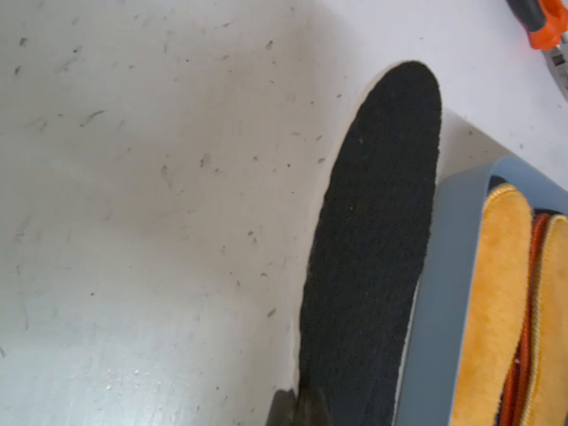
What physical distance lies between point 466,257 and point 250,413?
0.15m

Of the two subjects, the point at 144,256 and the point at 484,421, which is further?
the point at 484,421

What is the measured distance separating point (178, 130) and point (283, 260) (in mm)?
79

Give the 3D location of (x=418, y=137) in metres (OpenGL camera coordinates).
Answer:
(0.061, 0.032, -0.143)

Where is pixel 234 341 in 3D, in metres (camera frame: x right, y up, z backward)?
(-0.024, -0.060, -0.159)

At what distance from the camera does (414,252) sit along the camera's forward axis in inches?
5.82

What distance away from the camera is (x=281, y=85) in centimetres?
17.4

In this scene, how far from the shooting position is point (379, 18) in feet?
0.67

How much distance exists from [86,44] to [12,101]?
0.03m

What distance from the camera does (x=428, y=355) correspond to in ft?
0.67

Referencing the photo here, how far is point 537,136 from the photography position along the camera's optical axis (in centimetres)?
28.6

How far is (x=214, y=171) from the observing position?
15.8cm

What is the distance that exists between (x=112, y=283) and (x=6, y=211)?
0.144ft

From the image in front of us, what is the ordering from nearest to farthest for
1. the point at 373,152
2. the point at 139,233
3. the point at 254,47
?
the point at 373,152, the point at 139,233, the point at 254,47

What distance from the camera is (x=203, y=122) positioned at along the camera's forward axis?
0.16 metres

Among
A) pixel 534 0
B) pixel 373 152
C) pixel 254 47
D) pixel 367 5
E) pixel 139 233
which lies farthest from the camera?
pixel 534 0

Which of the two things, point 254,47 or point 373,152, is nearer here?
point 373,152

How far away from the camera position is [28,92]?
12.8 centimetres

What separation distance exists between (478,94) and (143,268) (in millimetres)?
264

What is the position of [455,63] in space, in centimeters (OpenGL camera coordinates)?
(12.8, 10.4, -23.8)

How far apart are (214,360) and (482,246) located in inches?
7.00

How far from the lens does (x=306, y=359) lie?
103 mm

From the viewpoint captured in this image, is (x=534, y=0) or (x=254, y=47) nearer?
(x=254, y=47)
